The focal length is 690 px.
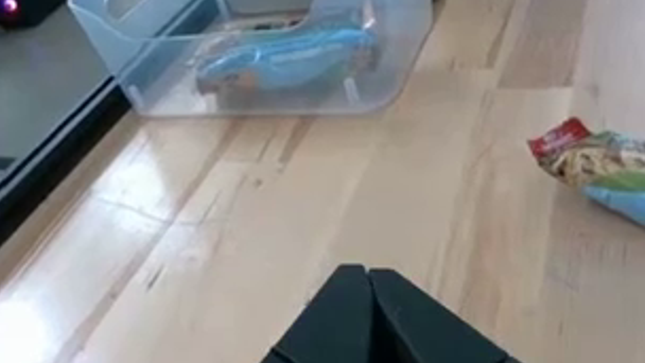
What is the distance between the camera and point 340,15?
34.6 cm

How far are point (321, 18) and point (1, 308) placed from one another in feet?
0.69

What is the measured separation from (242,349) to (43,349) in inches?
3.67

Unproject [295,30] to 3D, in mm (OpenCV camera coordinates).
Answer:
(-14, -78, 356)

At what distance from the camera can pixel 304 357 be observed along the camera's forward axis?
0.237 feet

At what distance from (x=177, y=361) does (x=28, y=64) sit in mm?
2868

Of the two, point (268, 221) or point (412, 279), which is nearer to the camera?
point (412, 279)

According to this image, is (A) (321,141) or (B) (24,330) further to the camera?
(A) (321,141)

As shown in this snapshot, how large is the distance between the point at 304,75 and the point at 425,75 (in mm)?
70

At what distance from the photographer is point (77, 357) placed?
28.3 cm

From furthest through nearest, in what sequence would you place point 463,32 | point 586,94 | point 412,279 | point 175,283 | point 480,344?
1. point 463,32
2. point 586,94
3. point 175,283
4. point 412,279
5. point 480,344

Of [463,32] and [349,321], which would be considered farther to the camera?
[463,32]

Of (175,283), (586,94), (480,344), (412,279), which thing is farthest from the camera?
(586,94)

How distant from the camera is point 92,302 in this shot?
12.15 inches

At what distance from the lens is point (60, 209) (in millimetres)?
375

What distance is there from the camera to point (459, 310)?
0.25 metres

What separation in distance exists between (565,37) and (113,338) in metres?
0.28

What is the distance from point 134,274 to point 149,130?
0.422 feet

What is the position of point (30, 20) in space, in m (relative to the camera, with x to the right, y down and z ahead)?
(-1.339, -0.740, 3.130)

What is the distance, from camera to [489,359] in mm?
73

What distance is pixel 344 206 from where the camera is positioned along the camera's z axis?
0.31 meters

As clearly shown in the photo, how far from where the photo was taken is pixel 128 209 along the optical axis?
1.175ft

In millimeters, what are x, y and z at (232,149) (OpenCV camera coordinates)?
(-50, -17, 379)
